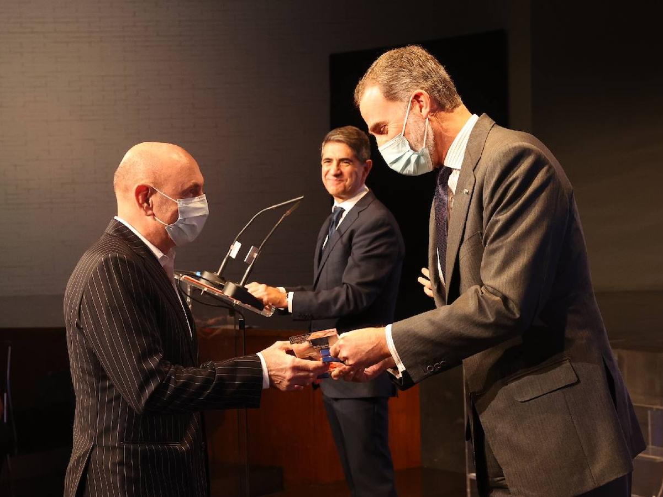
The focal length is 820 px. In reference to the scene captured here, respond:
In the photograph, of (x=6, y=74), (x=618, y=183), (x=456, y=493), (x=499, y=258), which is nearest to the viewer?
(x=499, y=258)

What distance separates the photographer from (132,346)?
67.0 inches

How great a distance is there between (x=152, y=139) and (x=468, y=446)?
20.0 feet

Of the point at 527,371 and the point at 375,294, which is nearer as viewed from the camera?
the point at 527,371

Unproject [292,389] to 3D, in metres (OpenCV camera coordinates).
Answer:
(-0.10, 0.35, 2.00)

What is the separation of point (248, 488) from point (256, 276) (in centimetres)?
553

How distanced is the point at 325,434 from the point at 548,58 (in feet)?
13.2

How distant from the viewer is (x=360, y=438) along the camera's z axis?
120 inches

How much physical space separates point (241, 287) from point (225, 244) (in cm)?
623

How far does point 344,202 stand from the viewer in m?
3.48

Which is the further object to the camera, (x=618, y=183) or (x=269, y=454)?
(x=618, y=183)

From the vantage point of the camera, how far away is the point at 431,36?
8.25 m

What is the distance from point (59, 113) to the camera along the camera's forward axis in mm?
8822

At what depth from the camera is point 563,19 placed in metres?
6.82

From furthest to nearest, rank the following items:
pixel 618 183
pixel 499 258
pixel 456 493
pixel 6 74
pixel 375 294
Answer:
pixel 6 74, pixel 618 183, pixel 456 493, pixel 375 294, pixel 499 258

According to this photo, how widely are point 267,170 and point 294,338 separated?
23.5ft

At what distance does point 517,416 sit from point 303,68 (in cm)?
788

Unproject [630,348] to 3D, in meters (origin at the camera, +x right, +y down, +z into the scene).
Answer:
(1.47, 0.49, 4.00)

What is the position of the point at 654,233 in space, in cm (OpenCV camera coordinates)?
(249, -11, 627)

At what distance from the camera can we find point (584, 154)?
677cm

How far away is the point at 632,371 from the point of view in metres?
3.88

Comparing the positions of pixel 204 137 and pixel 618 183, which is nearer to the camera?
pixel 618 183

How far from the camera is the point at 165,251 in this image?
2008 mm
